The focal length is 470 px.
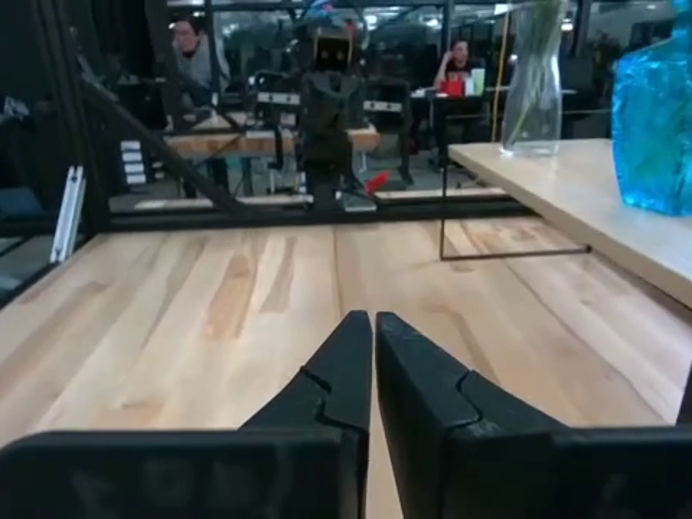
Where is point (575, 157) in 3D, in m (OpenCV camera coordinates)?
(0.229, -0.101, 0.468)

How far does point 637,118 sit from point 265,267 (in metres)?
0.432

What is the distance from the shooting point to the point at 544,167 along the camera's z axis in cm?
43.1

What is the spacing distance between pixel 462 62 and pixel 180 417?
430.3 centimetres

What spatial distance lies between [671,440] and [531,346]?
16.43 inches

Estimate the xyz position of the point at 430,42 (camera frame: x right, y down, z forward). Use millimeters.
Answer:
(759, -1953, 4196)

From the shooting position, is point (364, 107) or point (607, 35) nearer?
point (364, 107)

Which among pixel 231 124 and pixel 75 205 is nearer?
pixel 75 205

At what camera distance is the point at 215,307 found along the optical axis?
505 millimetres

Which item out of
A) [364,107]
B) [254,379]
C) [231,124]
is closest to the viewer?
[254,379]

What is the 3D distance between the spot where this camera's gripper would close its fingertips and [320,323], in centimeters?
36.3

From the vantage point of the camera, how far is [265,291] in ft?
1.756

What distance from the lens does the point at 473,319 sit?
470 millimetres

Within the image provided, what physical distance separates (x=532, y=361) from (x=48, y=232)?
746 millimetres

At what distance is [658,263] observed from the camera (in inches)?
8.87

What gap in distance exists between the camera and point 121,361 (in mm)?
413

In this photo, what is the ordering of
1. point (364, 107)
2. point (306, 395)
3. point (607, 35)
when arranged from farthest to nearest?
point (607, 35), point (364, 107), point (306, 395)

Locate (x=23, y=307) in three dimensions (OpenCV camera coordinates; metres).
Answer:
(-0.357, 0.054, 0.509)

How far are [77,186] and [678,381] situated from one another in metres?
0.757

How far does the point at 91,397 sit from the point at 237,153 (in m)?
1.452

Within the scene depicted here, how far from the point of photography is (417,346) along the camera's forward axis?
0.084 metres

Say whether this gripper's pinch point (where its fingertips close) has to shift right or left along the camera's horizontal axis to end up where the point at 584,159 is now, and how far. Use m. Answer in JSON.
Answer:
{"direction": "right", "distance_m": 0.225}

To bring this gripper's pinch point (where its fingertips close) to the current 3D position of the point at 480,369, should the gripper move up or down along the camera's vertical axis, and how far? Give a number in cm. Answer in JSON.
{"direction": "down", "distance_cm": 7.4}

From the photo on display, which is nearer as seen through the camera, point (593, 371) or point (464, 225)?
point (593, 371)

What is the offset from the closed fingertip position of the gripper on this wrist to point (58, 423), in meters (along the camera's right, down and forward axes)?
(-0.222, 0.104, 0.231)

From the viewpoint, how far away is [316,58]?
0.557 metres

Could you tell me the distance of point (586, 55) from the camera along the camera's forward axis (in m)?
4.271
